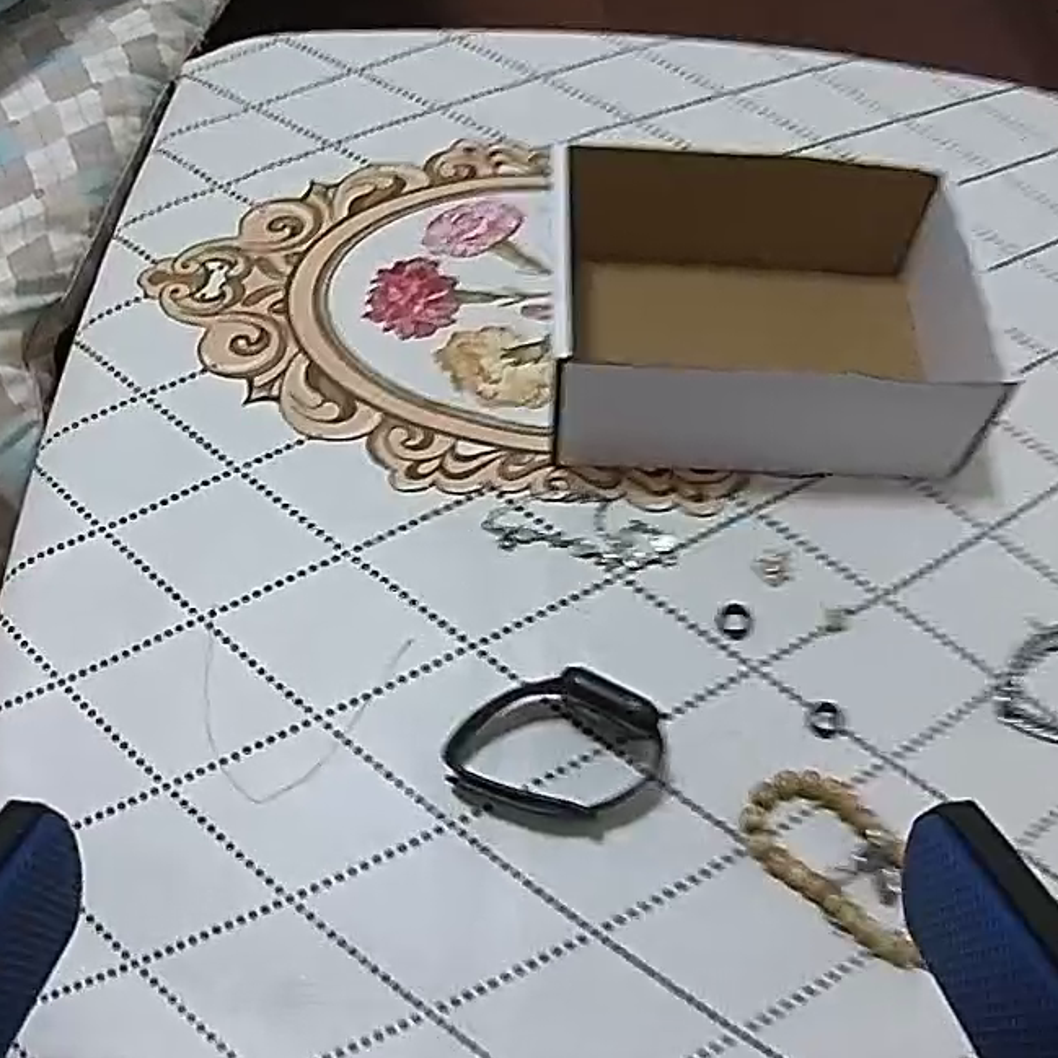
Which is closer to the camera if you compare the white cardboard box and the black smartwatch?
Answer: The black smartwatch
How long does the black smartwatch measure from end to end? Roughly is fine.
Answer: 3 inches
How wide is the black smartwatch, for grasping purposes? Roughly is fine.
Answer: 2 inches
